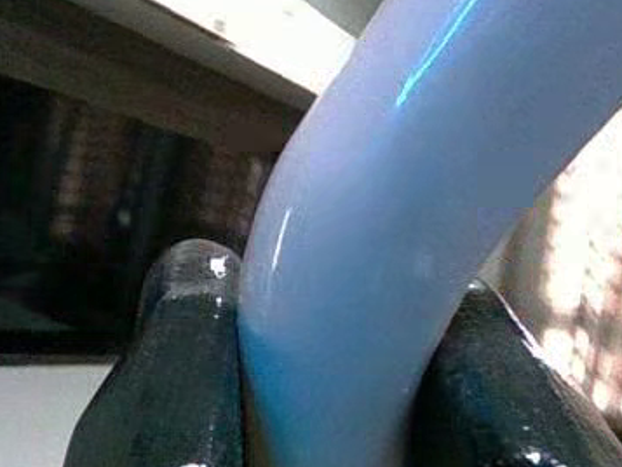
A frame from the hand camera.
Guess how far the spot at (459,49) is from the lens.
A: 3 cm B: 6 cm C: 12 cm D: 2 cm
Answer: B: 6 cm
So how far away from us is the spot at (497,155) in this picture?
A: 12 cm B: 6 cm C: 41 cm D: 22 cm
Answer: B: 6 cm
Compute the norm of the vector from the spot at (323,431) to the spot at (497,155).
A: 8 cm B: 2 cm C: 3 cm D: 5 cm
Answer: C: 3 cm
What's the camera's distance to the spot at (323,431)?
A: 4 cm B: 7 cm
Answer: B: 7 cm
Say the depth of the spot at (539,175).
A: 7 cm B: 11 cm
Answer: A: 7 cm
what depth is the spot at (352,262) at
A: 6 cm B: 26 cm C: 13 cm D: 52 cm
Answer: A: 6 cm
Checking: how far is the spot at (401,431) from my camera right now?
A: 7 cm B: 13 cm C: 4 cm
Answer: A: 7 cm
